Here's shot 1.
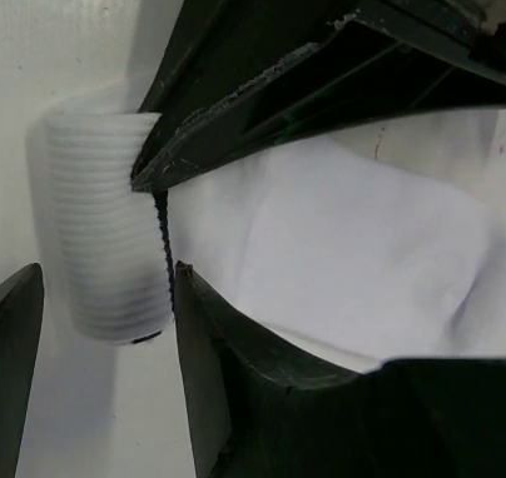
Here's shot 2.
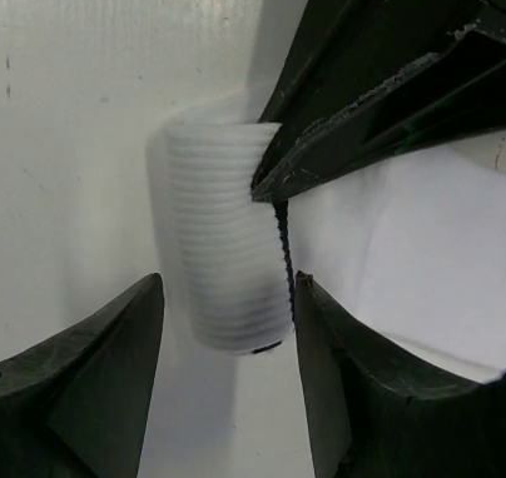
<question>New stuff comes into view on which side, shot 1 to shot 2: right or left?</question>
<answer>left</answer>
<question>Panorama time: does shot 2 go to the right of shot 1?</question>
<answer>no</answer>
